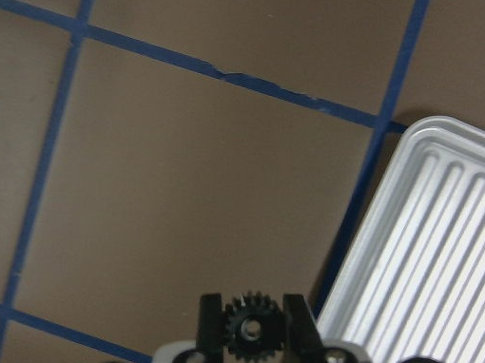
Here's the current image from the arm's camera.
- how far away is the small black toothed bearing gear from the camera in this shot
Round it.
- 14 centimetres
- Does the width of the small black toothed bearing gear exceed 4 centimetres? True or false?
- False
